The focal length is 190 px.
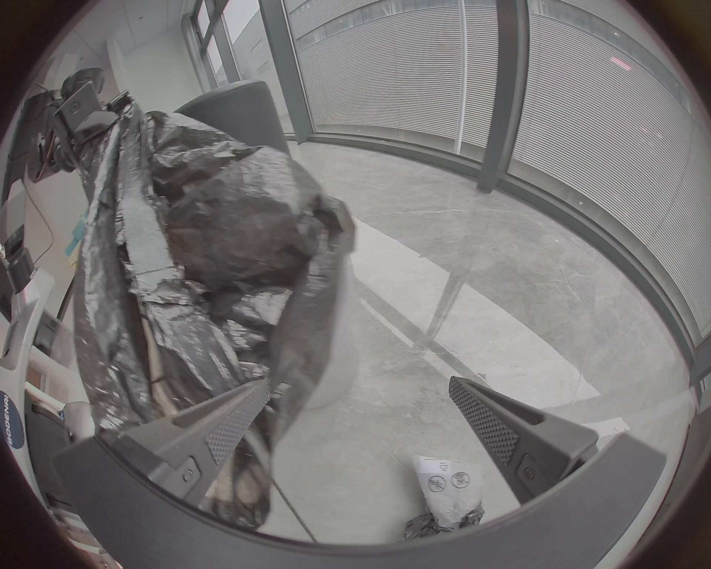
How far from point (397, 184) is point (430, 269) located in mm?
402

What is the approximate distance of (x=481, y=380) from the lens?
0.949 ft

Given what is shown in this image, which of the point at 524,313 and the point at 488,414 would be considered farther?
the point at 524,313

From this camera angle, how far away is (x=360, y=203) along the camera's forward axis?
1.964 ft

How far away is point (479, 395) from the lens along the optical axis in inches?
2.62

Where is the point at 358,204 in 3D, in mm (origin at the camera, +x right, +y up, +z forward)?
(10, 264, 601)

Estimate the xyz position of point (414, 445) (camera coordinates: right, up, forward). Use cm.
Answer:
(9.8, -26.6, 25.2)

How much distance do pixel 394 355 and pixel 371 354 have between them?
0.042 m

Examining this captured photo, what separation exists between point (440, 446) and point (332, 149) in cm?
137.2

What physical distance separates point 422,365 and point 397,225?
36.6 cm

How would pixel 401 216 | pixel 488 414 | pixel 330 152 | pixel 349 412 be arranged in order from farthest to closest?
1. pixel 330 152
2. pixel 401 216
3. pixel 349 412
4. pixel 488 414

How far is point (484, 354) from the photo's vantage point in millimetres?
312

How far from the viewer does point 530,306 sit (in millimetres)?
340

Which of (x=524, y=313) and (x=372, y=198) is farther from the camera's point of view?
(x=372, y=198)

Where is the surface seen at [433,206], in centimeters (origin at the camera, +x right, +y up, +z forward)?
(24.0, 24.2, 54.1)

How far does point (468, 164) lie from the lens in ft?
2.066

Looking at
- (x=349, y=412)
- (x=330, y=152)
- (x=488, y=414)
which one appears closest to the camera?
(x=488, y=414)

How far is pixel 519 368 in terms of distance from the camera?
28.0cm

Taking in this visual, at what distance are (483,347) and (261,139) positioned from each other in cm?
64.6

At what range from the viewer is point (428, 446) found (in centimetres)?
24.7

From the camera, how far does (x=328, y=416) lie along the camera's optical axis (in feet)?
0.983

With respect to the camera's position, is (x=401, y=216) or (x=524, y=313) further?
(x=401, y=216)

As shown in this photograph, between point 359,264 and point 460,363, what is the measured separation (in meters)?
0.303
